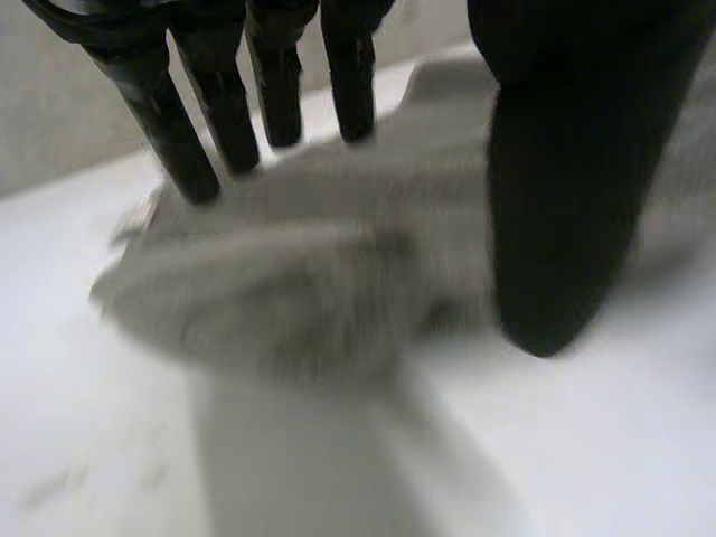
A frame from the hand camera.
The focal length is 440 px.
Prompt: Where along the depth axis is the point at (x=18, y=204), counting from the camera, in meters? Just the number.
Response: 0.583

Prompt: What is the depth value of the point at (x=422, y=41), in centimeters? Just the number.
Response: 74.3

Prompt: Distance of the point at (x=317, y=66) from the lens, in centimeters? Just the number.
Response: 69.6

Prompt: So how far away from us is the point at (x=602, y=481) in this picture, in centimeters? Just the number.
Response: 19.3

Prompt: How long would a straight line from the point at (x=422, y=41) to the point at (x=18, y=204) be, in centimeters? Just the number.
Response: 65.9

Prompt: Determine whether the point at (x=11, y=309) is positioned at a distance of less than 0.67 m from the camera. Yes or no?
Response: yes

